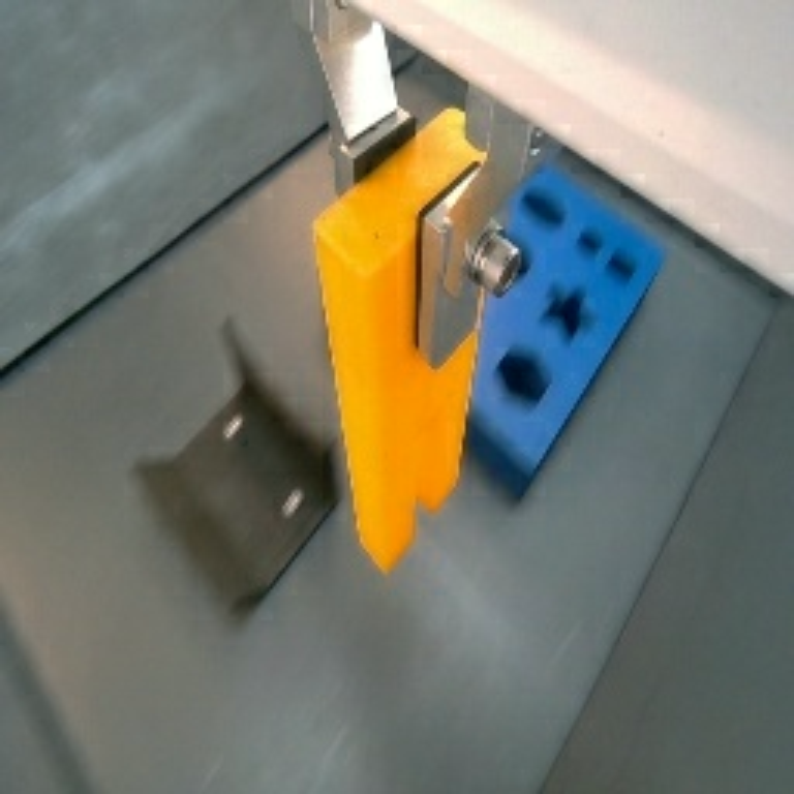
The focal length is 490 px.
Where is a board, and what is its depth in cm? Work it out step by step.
Location: (553, 327)
Edge pixels: (469, 425), (603, 205)
Span in pixels = √((603 − 469)² + (425 − 205)²) = 258 px
Physical span ≈ 23.0 cm
Distance from the camera = focal length × physical span / span in pixels = 490 × 23.0 / 258 = 43.7 cm
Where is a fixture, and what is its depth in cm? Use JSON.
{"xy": [240, 469], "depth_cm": 40.2}
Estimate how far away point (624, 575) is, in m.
0.378
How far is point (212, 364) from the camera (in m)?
0.451
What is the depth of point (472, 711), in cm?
33.8
